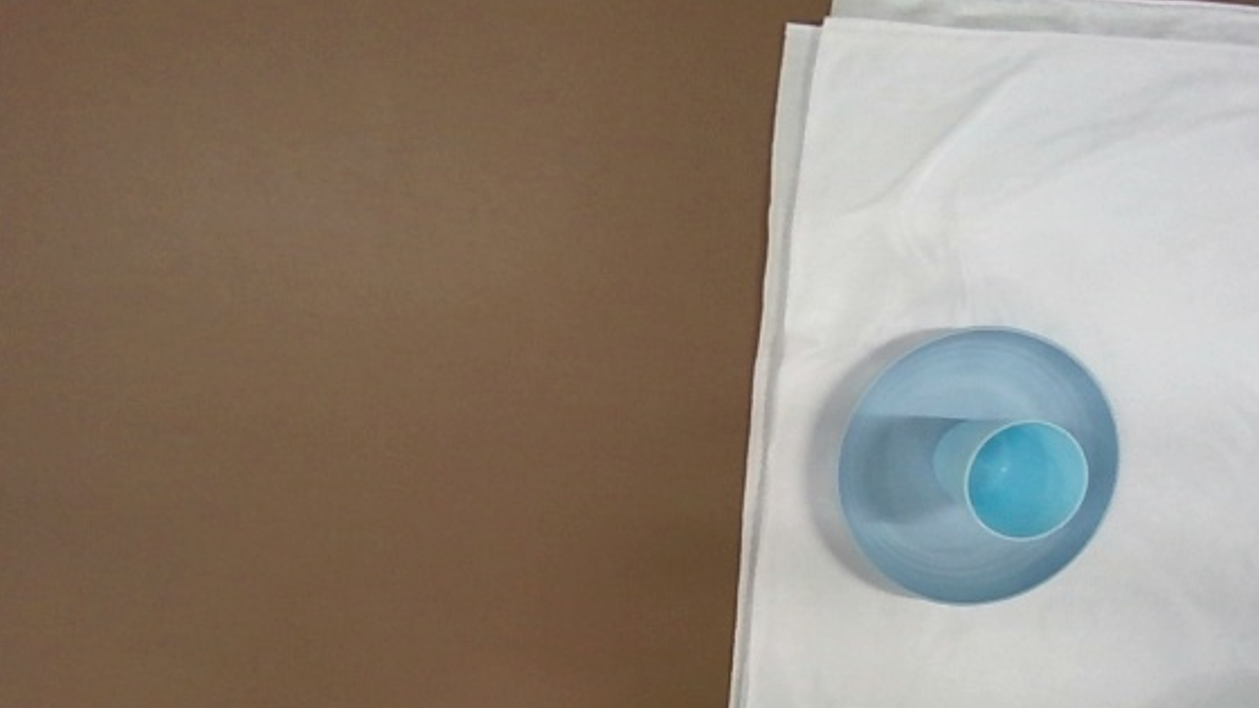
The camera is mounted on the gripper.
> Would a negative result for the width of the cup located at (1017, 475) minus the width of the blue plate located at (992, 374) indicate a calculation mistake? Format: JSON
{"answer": "no"}
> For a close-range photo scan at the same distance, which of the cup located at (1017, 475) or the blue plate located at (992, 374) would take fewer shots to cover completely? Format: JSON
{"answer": "the cup"}
